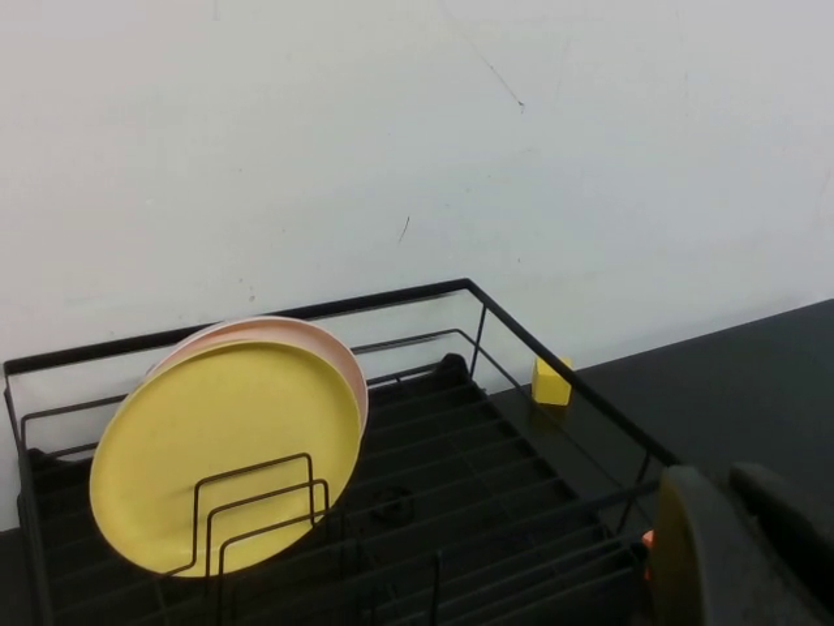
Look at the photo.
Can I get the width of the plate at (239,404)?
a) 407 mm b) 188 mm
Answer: b
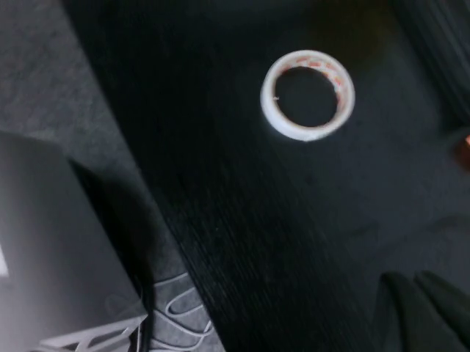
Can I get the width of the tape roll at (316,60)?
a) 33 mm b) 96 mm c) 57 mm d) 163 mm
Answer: b
